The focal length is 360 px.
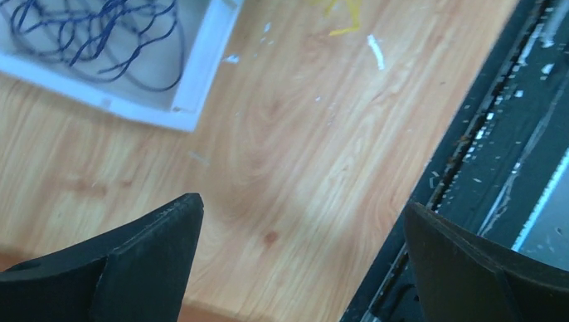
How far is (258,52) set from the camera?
323 millimetres

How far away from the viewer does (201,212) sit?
0.16m

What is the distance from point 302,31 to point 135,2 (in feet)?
0.46

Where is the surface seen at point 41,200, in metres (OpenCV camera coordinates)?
(-0.206, 0.033, 0.312)

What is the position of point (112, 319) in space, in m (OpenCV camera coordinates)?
(-0.040, 0.037, 0.085)

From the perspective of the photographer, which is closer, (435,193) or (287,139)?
(287,139)

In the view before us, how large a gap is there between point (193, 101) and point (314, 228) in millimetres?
172

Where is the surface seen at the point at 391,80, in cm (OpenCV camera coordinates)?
(10.6, -8.0, 34.9)

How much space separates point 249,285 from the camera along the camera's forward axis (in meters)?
0.36

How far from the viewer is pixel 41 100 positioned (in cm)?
29.9

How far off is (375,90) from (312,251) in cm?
17.4

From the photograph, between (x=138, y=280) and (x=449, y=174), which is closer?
(x=138, y=280)

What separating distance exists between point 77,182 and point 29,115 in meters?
0.06

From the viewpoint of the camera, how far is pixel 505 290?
0.233 feet

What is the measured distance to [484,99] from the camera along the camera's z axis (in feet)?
1.23

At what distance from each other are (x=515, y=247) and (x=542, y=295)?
427 millimetres

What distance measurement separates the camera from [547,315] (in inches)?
2.32

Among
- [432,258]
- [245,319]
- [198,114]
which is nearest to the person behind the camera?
[432,258]

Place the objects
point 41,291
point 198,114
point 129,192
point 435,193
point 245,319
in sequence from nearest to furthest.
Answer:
point 41,291
point 198,114
point 129,192
point 245,319
point 435,193

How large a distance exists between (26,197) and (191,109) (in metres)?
0.16

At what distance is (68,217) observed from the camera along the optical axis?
1.046 ft

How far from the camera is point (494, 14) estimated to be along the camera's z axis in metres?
0.36

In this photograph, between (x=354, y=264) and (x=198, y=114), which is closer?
(x=198, y=114)
